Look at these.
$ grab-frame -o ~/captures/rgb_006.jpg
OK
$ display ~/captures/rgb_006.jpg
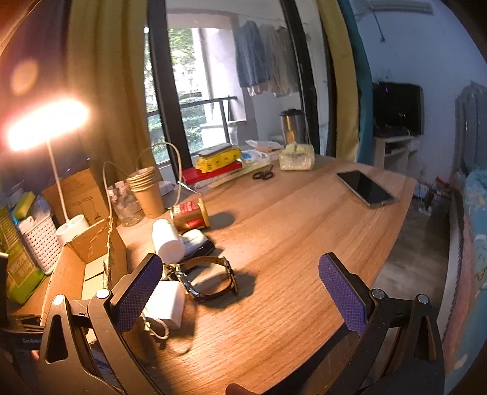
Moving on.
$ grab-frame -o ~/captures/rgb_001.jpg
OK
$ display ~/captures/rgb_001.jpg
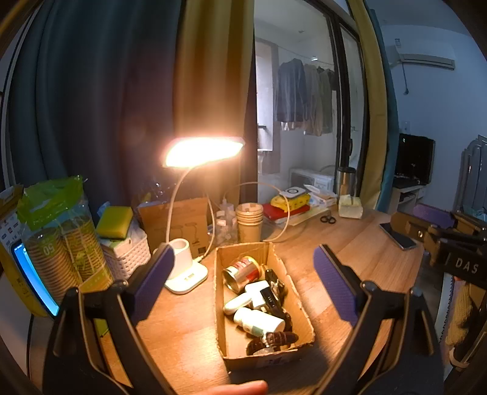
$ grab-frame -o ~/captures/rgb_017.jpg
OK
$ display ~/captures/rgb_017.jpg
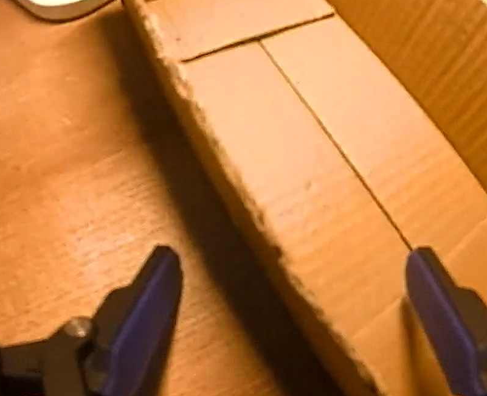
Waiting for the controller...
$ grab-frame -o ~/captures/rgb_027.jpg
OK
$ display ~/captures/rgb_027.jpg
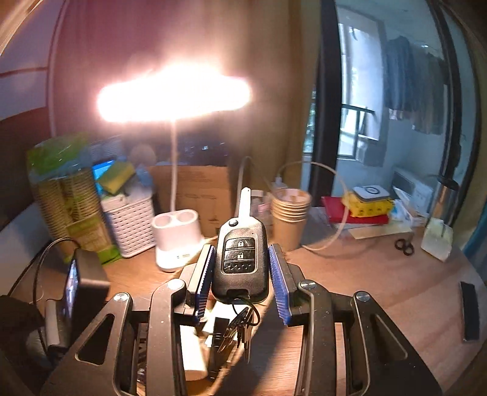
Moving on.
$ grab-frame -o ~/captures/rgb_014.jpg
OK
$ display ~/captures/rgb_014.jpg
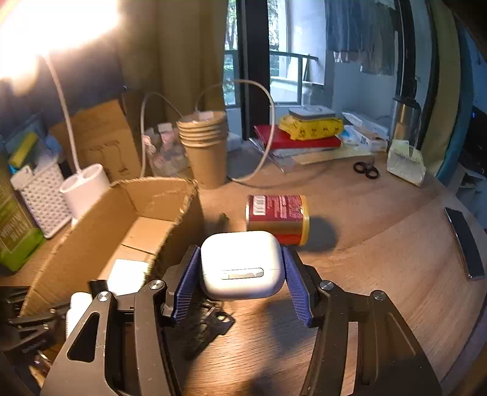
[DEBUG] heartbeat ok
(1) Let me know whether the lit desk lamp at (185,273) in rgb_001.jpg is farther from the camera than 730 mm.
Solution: No
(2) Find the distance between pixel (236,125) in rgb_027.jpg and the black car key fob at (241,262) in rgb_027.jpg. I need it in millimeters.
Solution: 367 mm
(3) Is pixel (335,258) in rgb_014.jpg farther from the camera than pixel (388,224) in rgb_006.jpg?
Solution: No
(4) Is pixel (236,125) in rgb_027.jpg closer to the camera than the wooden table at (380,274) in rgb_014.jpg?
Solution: No
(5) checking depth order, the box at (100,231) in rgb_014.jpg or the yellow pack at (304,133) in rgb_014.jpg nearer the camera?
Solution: The box
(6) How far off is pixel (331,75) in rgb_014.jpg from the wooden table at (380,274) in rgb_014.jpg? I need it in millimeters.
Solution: 2362 mm
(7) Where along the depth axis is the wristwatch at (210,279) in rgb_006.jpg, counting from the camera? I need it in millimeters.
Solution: 238 mm
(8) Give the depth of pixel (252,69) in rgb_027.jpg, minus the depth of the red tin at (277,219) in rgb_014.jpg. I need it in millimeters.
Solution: 166 mm
